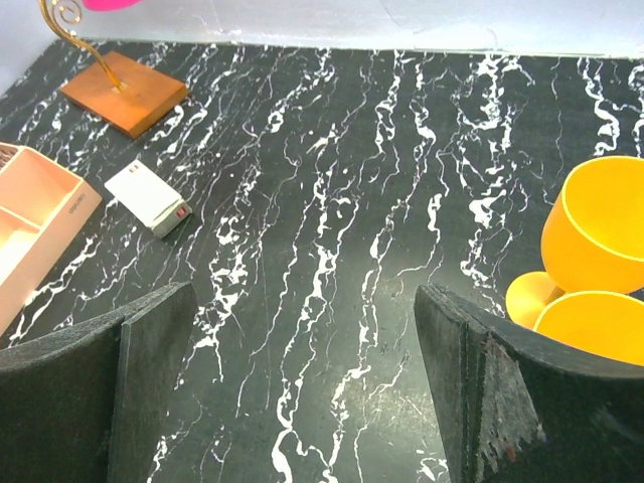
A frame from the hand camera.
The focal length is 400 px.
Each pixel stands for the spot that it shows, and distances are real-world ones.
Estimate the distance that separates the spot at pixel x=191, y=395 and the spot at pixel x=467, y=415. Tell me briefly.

My estimate is 354 mm.

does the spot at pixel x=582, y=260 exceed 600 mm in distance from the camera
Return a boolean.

false

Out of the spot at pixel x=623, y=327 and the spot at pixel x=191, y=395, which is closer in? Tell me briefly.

The spot at pixel x=623, y=327 is nearer.

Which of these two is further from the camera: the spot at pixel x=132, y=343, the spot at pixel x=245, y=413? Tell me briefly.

The spot at pixel x=245, y=413 sits farther back.

